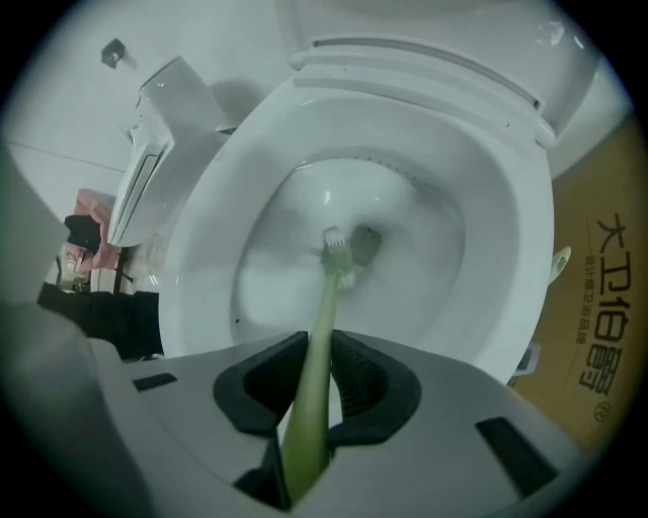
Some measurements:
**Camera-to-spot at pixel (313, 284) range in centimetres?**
29.5

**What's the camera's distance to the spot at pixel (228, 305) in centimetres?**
19.3

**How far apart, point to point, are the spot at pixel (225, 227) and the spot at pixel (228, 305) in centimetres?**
11.0

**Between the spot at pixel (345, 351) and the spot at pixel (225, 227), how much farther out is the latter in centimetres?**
8.6

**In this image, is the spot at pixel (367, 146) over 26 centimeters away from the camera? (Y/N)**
N.

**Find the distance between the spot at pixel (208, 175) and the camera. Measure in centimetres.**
14.7

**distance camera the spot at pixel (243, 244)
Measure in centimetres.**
20.4

